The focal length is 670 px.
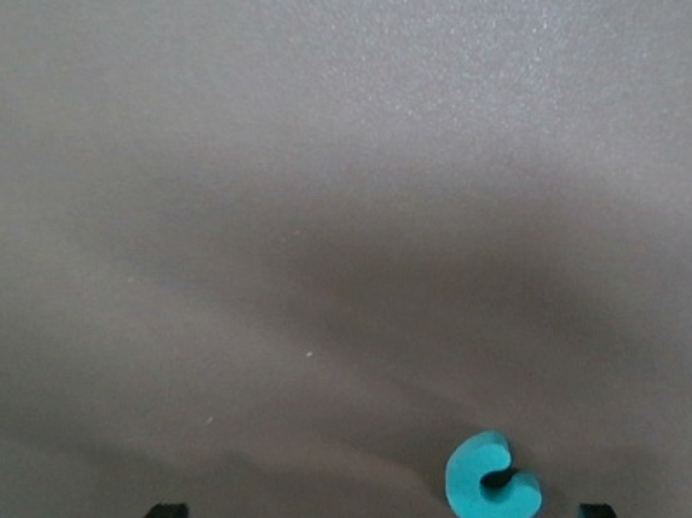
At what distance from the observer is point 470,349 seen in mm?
171

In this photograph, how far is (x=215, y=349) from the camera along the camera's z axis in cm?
18.2

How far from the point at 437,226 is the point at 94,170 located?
0.288ft

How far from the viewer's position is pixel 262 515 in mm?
189

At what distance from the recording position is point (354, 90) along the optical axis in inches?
6.44

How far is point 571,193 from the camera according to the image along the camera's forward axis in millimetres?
159

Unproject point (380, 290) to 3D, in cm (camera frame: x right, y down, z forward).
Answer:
(0.9, 0.8, 17.2)

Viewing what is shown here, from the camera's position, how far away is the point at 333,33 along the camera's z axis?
16.2cm

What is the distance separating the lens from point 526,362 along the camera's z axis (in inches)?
6.65

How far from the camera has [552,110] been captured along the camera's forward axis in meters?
0.156

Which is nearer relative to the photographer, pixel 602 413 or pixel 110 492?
pixel 602 413

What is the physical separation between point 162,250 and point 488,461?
0.327ft

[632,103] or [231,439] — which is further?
[231,439]

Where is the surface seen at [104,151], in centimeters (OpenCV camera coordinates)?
(-6.0, -2.7, 17.7)

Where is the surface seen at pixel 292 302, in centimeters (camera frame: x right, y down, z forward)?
(-1.3, 1.1, 17.6)

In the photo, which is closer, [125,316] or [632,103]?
[632,103]

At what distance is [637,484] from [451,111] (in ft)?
0.358

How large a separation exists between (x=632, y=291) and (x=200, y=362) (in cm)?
11.3

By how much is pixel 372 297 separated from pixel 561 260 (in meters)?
0.049

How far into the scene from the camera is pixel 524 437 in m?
0.173
